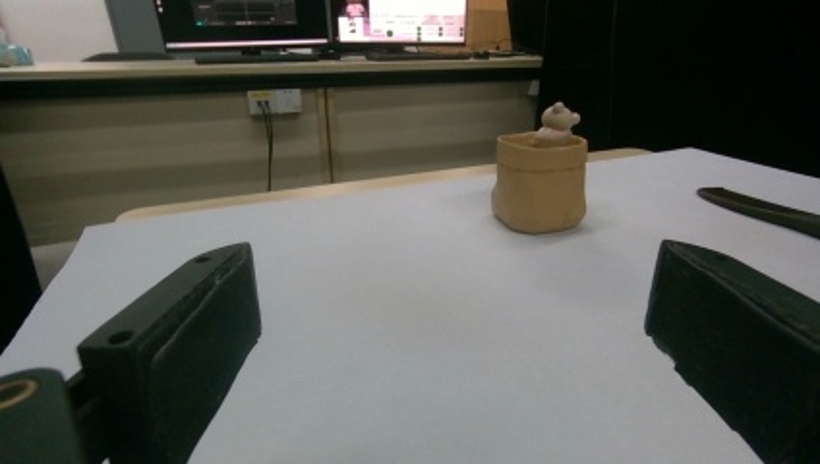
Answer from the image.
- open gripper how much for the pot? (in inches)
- 2.9 inches
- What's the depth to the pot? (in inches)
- 13.9 inches
